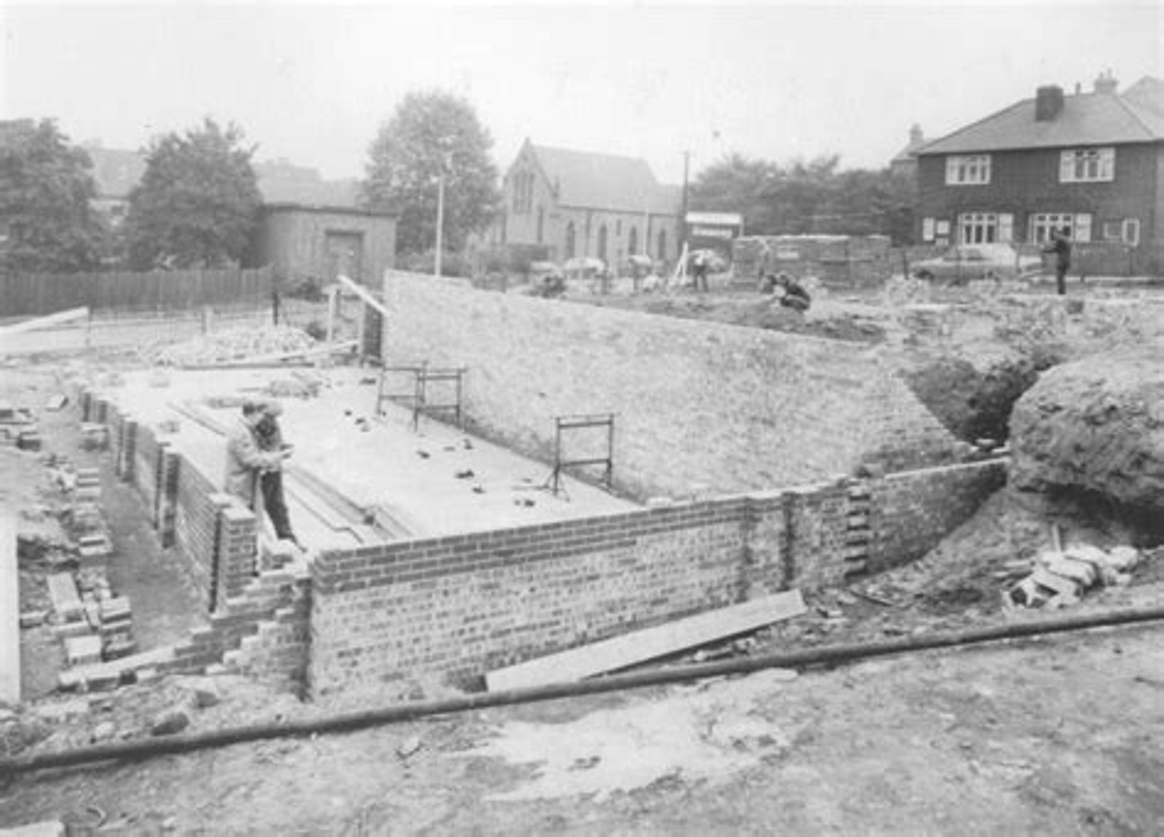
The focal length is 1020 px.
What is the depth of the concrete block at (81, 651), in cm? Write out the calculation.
Edge pixels: (65, 649), (102, 649)
Physical span ≈ 27.4 cm
Span in the image = 102 − 65 = 37 px
Distance = focal length × physical span ÷ span in the image = 1020 × 27.4 ÷ 37 = 755.4 cm
